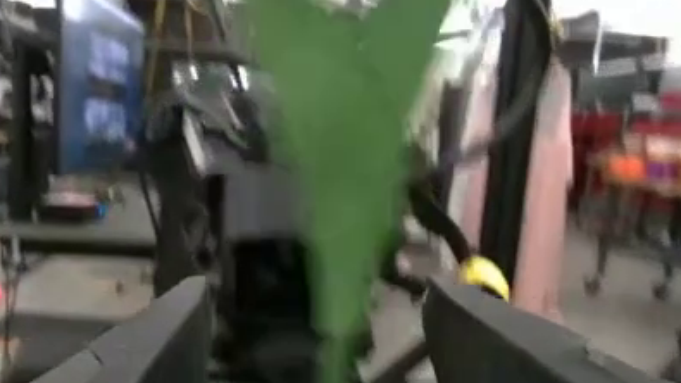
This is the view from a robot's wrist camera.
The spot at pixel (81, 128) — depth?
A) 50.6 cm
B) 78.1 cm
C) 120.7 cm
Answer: C)
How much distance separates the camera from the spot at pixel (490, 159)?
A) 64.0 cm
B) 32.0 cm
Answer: A)
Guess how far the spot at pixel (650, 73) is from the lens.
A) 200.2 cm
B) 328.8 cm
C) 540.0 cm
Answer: C)
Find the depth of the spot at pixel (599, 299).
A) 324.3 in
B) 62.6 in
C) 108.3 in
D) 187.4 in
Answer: D)
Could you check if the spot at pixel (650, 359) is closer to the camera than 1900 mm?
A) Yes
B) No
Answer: B)
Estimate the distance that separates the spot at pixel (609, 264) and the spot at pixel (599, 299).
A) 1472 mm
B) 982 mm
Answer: B)
